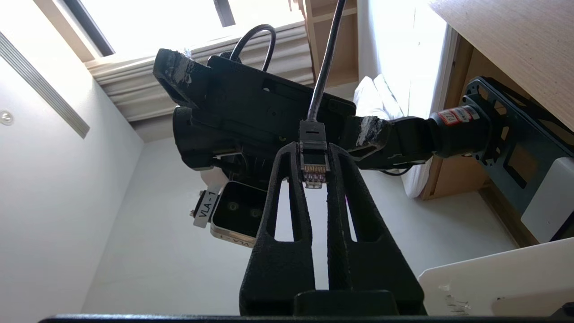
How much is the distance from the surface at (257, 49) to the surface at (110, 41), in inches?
Around 49.5 in.
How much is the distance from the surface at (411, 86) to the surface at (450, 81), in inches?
Around 12.0 in.
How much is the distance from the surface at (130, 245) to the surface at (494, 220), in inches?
Around 93.0 in.
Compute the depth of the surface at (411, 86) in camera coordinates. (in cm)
Roughly 146.2 cm.
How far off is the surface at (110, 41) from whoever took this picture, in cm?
Estimated at 242.0 cm.
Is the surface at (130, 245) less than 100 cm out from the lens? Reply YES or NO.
NO.
